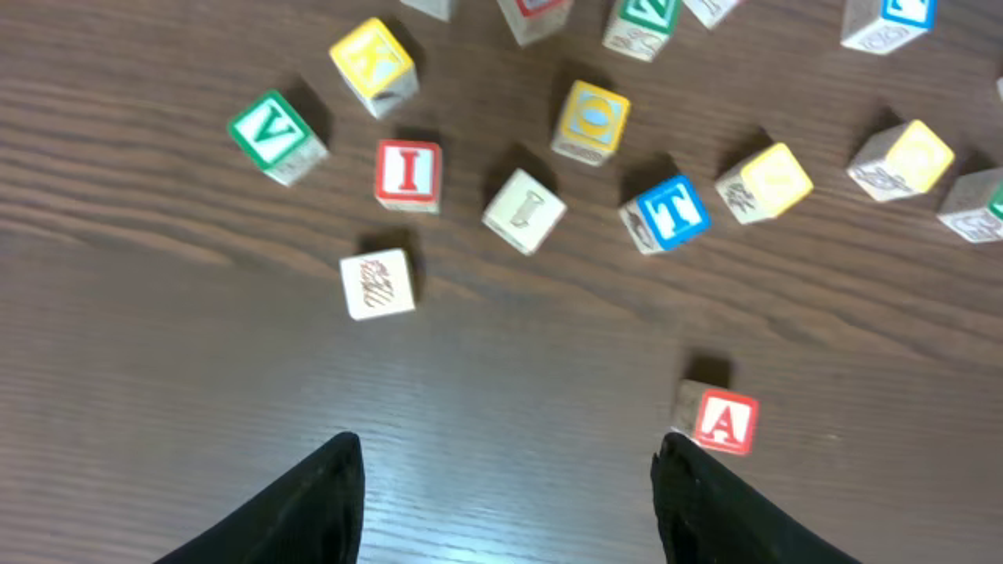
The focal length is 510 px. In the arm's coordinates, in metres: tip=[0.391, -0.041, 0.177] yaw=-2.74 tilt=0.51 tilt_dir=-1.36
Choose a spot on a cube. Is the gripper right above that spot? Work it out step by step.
Cube: at (597, 108)
Where the gripper would land: (466, 359)
Error right in the image ≈ 0.063 m
Error up in the image ≈ 0.130 m
Image right, in the arm's axes = (cos(yaw), sin(yaw)) = (cos(-2.74), sin(-2.74)) = (-0.920, -0.391)
Image up, in the arm's axes = (-sin(yaw), cos(yaw)) = (0.391, -0.920)
Move = error right × image right + error up × image up = 0.063 × (-0.920, -0.391) + 0.130 × (0.391, -0.920) = (-0.007, -0.144) m
Goal = tip + move = (0.391, -0.041) + (-0.007, -0.144) = (0.384, -0.185) m
Length of the move = √((-0.007)² + (-0.144)²) = 0.144 m
Lined up (within 0.02 m)? 0.144 ≥ 0.02, so no
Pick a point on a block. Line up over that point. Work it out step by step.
Block: at (524, 213)
Where the gripper would land: (466, 359)
Error right in the image ≈ 0.027 m
Error up in the image ≈ 0.076 m
Image right, in the arm's axes = (cos(yaw), sin(yaw)) = (cos(-2.74), sin(-2.74)) = (-0.920, -0.391)
Image up, in the arm's axes = (-sin(yaw), cos(yaw)) = (0.391, -0.920)
Move = error right × image right + error up × image up = 0.027 × (-0.920, -0.391) + 0.076 × (0.391, -0.920) = (0.005, -0.080) m
Goal = tip + move = (0.391, -0.041) + (0.005, -0.080) = (0.396, -0.121) m
Length of the move = √(0.005² + (-0.080)²) = 0.080 m
Lined up to begin with (within 0.02 m)? 0.080 ≥ 0.02, so no
